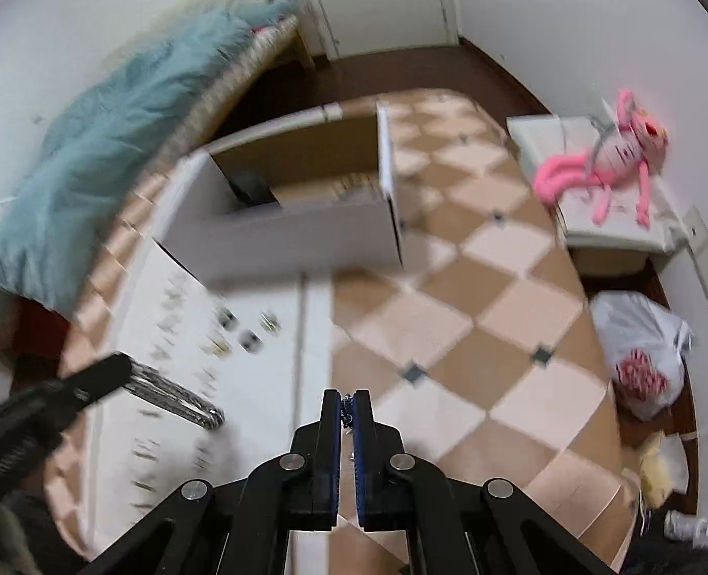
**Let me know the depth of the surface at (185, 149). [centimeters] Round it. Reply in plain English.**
About 59 cm from the camera.

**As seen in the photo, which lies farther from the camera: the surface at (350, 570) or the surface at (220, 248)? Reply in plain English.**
The surface at (220, 248), it's more distant.

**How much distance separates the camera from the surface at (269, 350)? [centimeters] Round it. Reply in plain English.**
Approximately 22 cm.

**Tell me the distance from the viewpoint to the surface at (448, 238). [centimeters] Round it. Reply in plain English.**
About 24 cm from the camera.

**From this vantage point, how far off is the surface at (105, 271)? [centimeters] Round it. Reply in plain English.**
Depth: 34 cm.

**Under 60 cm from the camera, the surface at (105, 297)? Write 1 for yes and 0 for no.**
1

